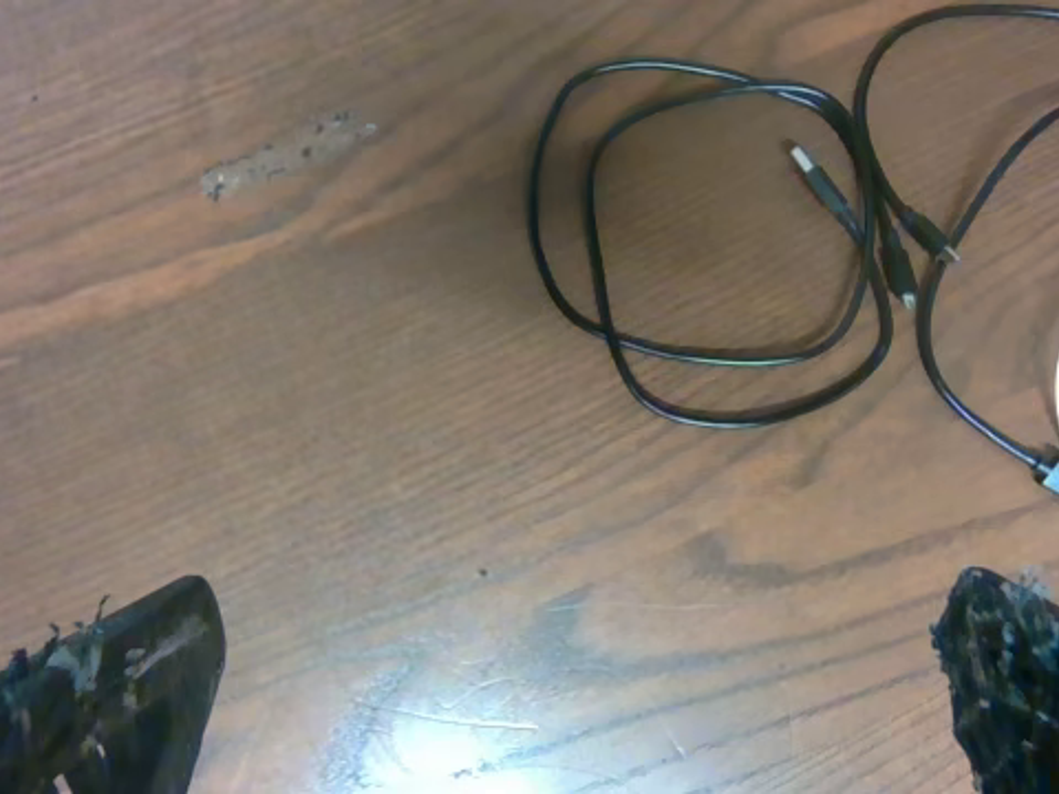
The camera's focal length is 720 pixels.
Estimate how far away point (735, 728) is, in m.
0.290
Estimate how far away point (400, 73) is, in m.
0.329
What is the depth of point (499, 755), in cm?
28.6
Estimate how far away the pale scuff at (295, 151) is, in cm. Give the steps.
True size: about 8.1 cm
Edges: (201, 189), (369, 122)
Size in the image = sqrt((369 - 201)^2 + (189 - 122)^2) = 181 px
Depth = focal length * true size / size in the image = 720 * 8.1 / 181 = 32.2 cm
